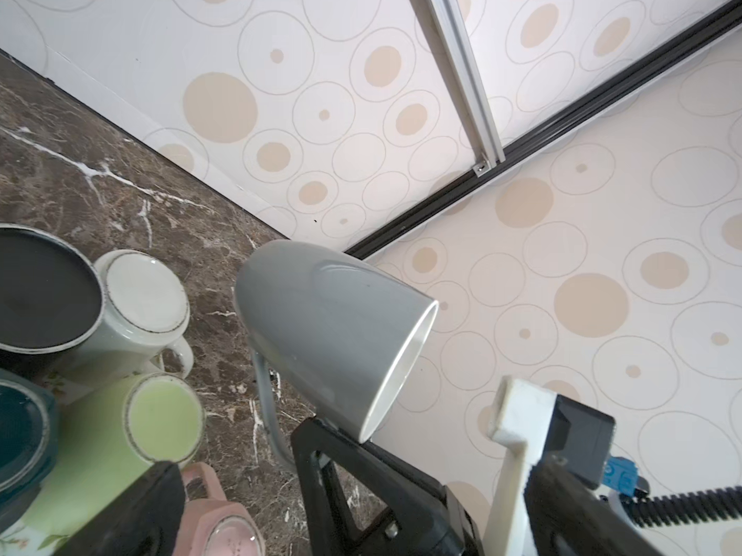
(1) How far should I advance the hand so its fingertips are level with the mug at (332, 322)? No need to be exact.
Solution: About 3 inches
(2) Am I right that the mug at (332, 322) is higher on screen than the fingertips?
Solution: Yes
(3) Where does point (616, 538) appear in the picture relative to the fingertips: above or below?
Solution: Below
